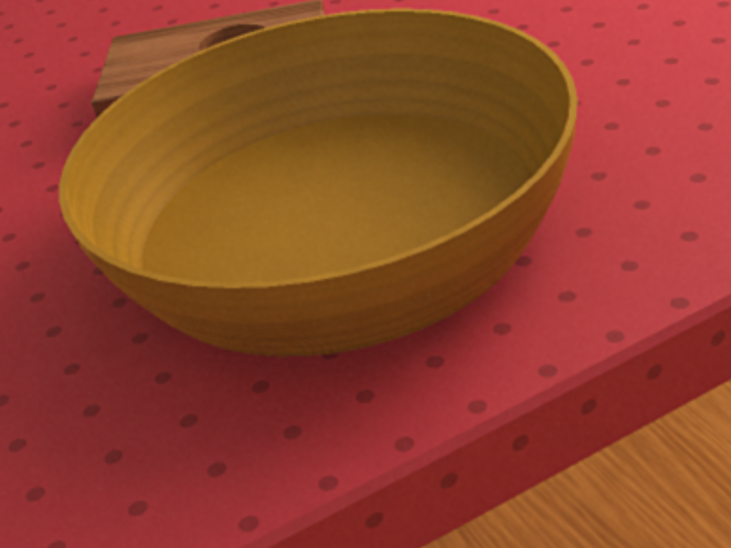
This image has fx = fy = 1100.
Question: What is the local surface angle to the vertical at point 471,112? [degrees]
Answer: approx. 29°

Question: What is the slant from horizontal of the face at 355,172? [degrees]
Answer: approx. 0°

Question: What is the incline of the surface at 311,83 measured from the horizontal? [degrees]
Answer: approx. 65°

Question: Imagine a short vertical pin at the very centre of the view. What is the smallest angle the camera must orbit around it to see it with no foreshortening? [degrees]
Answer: approx. 36°

